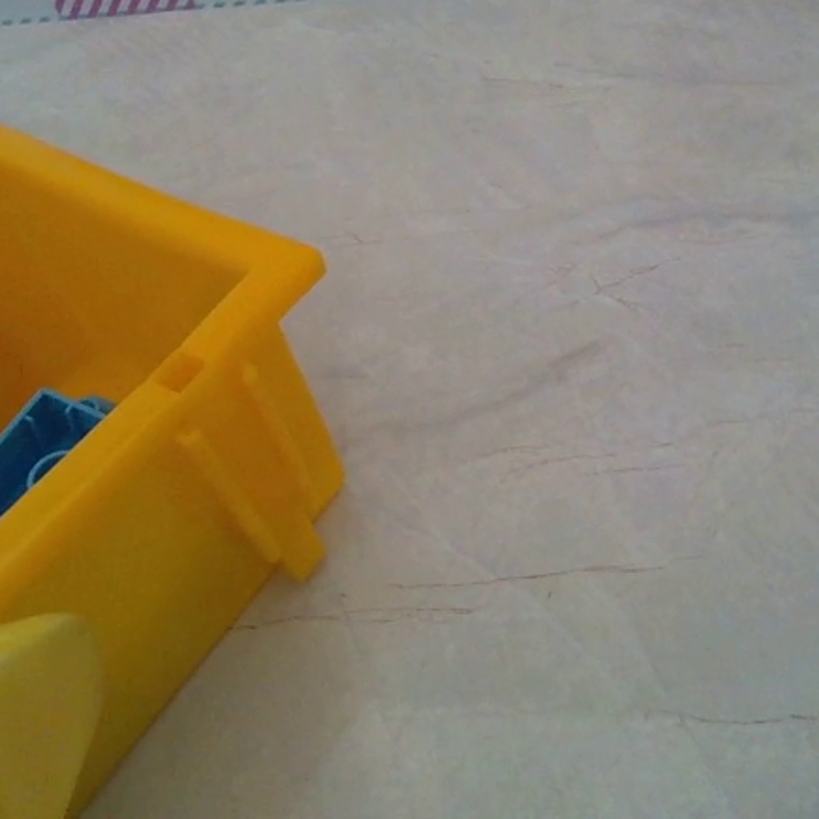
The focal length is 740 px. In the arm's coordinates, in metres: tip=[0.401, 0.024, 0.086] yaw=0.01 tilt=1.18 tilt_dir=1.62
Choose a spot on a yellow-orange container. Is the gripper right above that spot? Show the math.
Yellow-orange container: at (23, 269)
Going straight down, the gripper lands at: (500, 784)
Gap right in the image ≈ -0.116 m
Gap up in the image ≈ 0.110 m
Image right, in the arm's axes = (cos(yaw), sin(yaw)) = (cos(0.01), sin(0.01)) = (1.000, 0.010)
Image up, in the arm's axes = (-sin(yaw), cos(yaw)) = (-0.010, 1.000)
Move = gap right * image right + gap up * image up = -0.116 * (1.000, 0.010) + 0.110 * (-0.010, 1.000) = (-0.117, 0.109) m
Target = tip + move = (0.401, 0.024) + (-0.117, 0.109) = (0.284, 0.133) m
Length of the move = sqrt((-0.117)^2 + 0.109^2) = 0.160 m
Lined up (within 0.02 m)? 0.160 >= 0.02, so no
